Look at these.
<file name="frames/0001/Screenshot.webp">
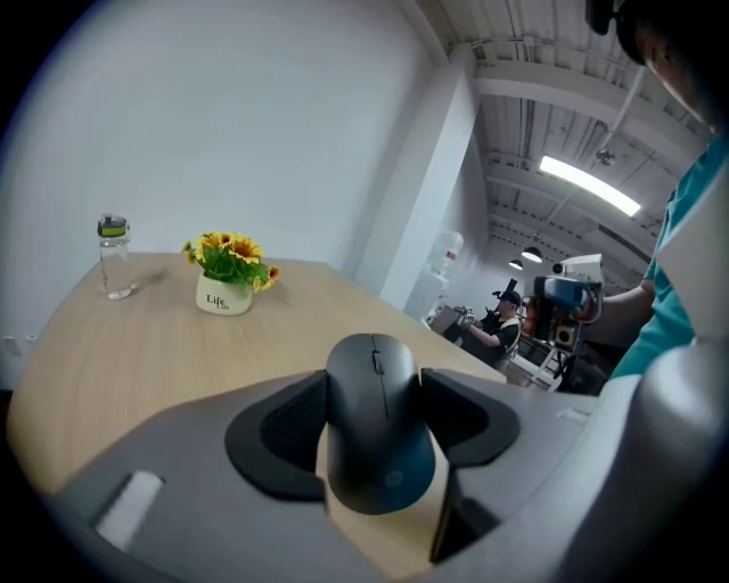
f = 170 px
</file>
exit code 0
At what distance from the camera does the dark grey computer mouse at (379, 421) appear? 3.5 in or so.
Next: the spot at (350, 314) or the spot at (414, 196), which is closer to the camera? Closer: the spot at (350, 314)
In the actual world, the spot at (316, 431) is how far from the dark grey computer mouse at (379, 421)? Around 1.6 in, point to point.
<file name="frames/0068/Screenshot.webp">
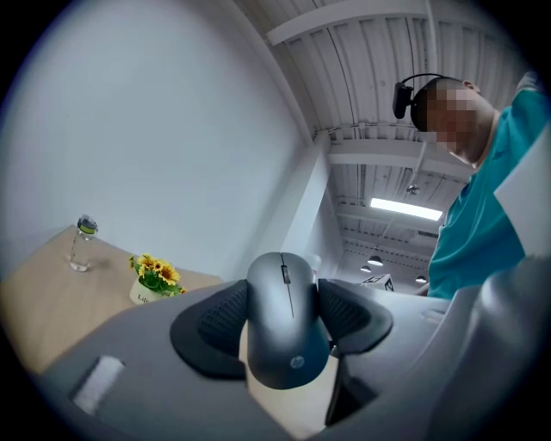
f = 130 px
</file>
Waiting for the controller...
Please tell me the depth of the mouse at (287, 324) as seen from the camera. The camera is 2.7 in from the mouse at (287, 324).
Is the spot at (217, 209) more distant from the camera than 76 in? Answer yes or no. no
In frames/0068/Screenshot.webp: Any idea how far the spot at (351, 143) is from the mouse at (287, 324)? Roughly 85.3 in.
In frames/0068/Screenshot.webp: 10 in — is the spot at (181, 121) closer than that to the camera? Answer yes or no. no
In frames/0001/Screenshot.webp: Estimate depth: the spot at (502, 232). Depth: 156.3 in.
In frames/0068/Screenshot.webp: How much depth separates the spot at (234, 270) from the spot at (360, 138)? That's about 17.2 in.
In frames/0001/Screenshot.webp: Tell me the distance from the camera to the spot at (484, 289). It's about 170.8 in away.
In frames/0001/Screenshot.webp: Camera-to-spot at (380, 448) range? Roughly 3.1 in.
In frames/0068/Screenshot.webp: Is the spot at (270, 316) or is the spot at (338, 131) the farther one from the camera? Farther: the spot at (338, 131)
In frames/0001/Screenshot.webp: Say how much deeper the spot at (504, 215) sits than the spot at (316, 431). Estimated 124.2 in.
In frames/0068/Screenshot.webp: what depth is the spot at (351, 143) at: Somewhere near 61.7 in.
